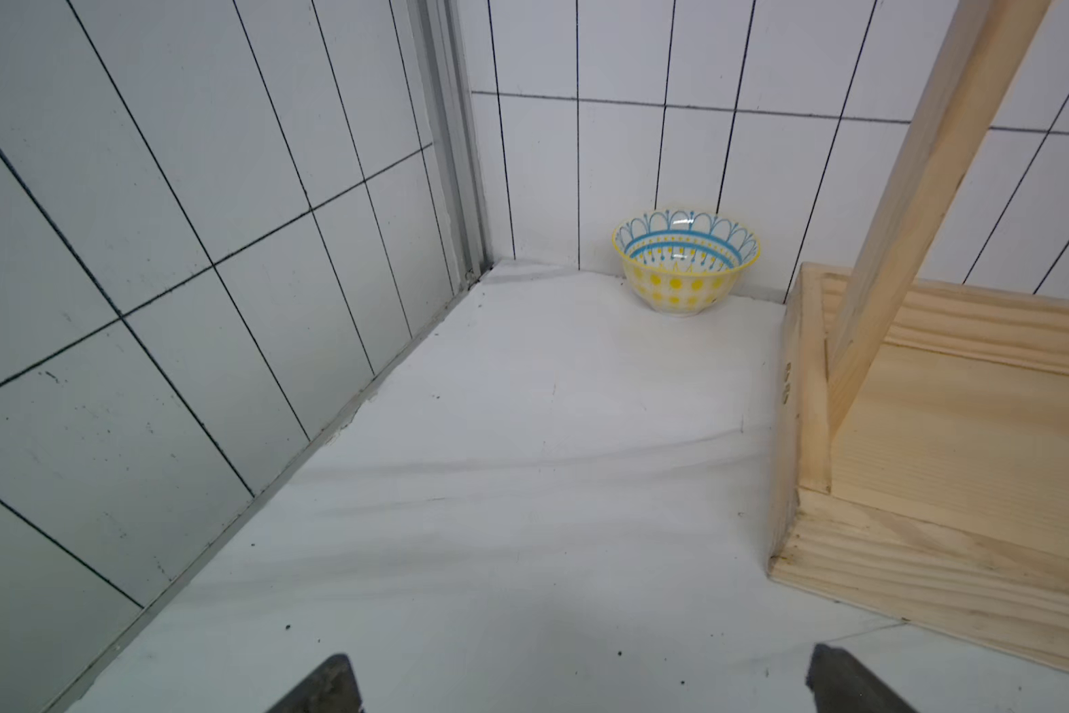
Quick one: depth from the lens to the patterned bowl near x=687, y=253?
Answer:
Approximately 39.5 centimetres
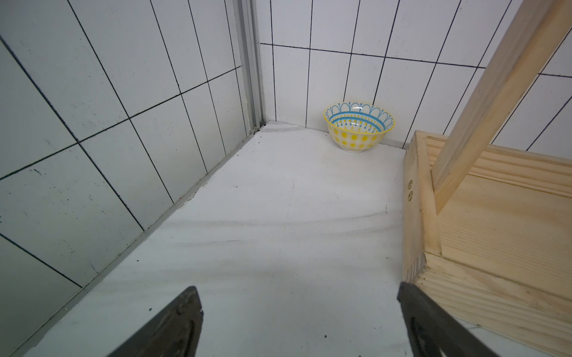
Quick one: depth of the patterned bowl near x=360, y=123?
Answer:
Approximately 36.9 centimetres
